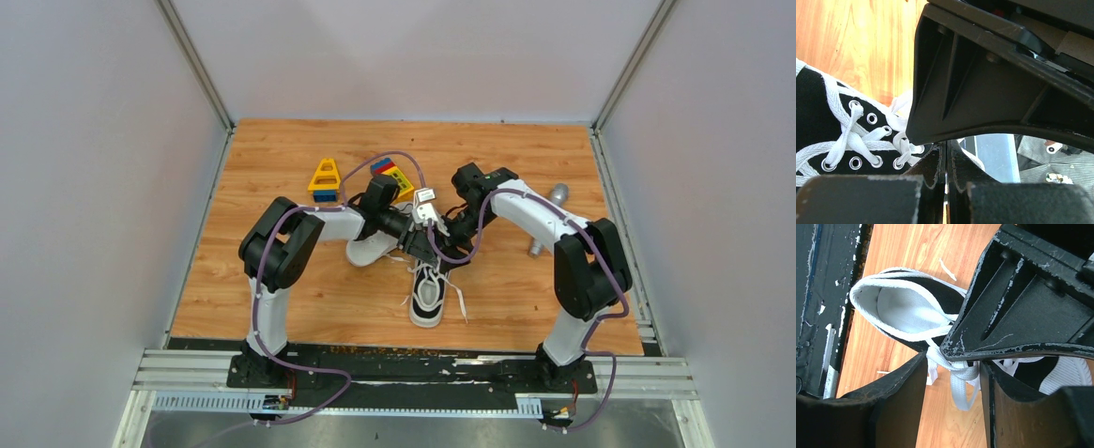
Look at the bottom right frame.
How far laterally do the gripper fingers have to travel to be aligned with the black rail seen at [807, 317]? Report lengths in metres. Approximately 0.215 metres left.
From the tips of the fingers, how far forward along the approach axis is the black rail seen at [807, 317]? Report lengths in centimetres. Around 11.8 centimetres to go.
